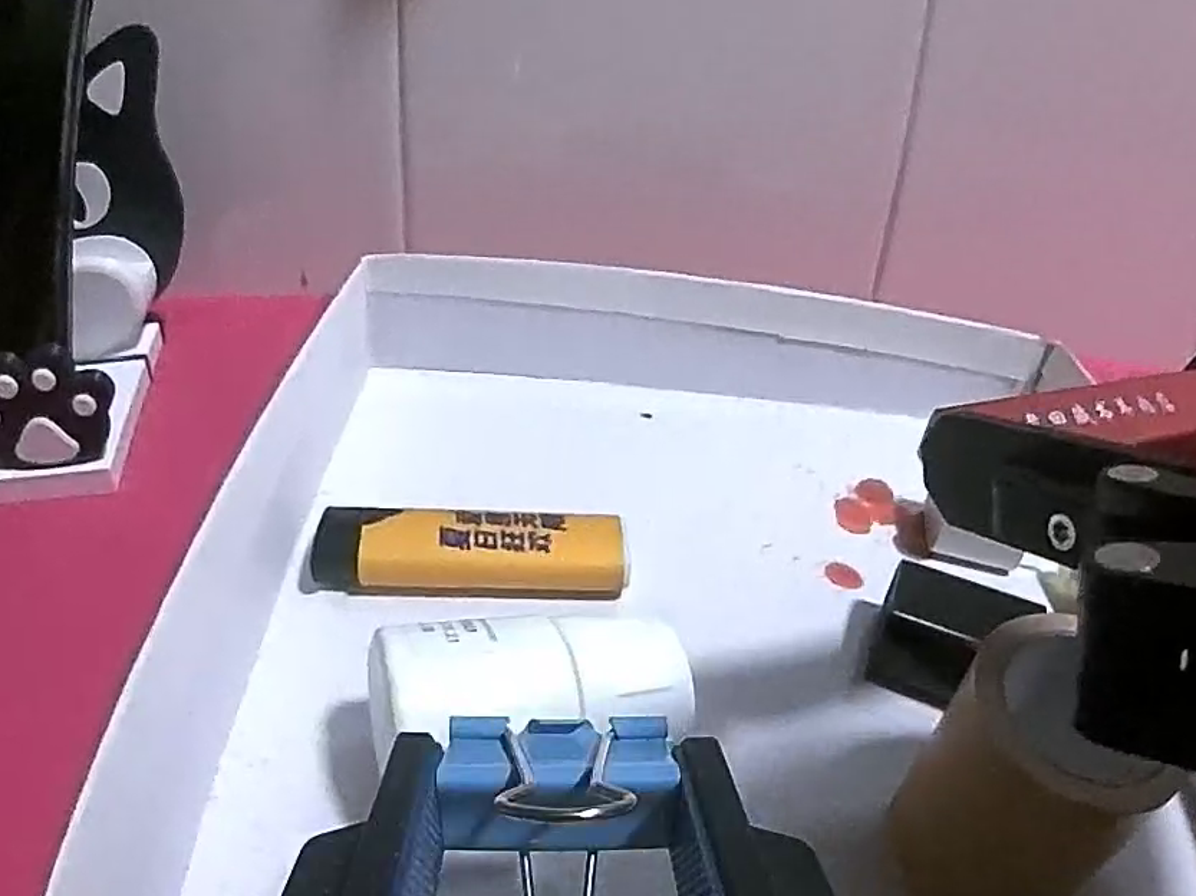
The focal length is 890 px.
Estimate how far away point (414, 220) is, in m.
0.318
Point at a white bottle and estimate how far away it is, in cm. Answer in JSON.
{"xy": [530, 672], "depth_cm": 15.8}
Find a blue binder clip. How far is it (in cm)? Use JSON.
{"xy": [556, 787], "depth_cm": 10.9}
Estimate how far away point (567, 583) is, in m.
0.215
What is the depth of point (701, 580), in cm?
22.9
